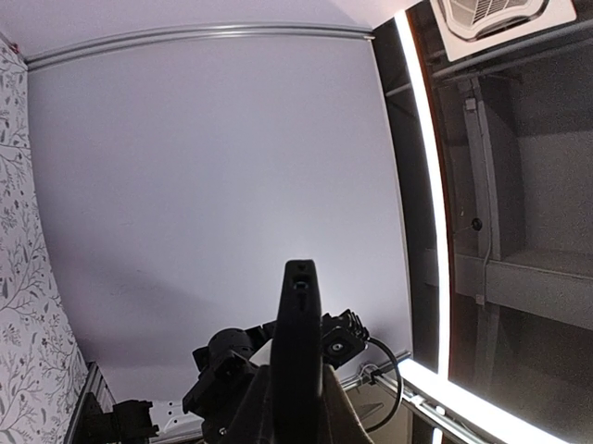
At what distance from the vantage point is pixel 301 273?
0.103m

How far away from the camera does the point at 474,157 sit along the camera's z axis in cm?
217.1

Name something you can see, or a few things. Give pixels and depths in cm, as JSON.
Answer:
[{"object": "case", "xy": [298, 343], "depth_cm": 7.3}]

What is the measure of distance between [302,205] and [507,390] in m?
3.215

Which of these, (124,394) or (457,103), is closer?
(124,394)

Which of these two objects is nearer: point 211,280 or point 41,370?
point 41,370

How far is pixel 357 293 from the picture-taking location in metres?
0.874

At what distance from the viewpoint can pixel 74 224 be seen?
0.583 meters

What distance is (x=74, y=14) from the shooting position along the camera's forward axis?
1.385 ft

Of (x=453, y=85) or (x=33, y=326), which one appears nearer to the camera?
(x=33, y=326)

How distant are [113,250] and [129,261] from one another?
0.044 meters

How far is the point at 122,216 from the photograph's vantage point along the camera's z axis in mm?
629

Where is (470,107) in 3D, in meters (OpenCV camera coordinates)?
(1.365, -0.852, 2.086)

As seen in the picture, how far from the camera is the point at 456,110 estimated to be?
245.5 centimetres

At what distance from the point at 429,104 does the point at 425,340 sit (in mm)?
2286

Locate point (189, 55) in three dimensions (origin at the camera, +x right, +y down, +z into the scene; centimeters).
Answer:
(-24.9, -38.7, 66.0)

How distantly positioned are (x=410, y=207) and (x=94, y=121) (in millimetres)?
2688

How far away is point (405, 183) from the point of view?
9.170ft
